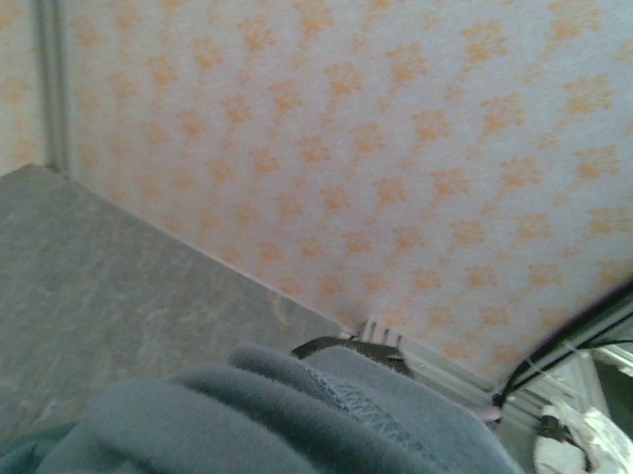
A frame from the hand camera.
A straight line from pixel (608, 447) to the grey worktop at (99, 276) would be 0.96 meters long.
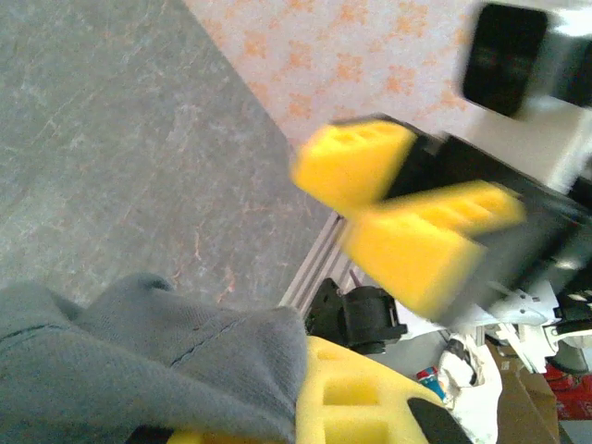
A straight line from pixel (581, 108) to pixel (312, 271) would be 0.50 meters long.
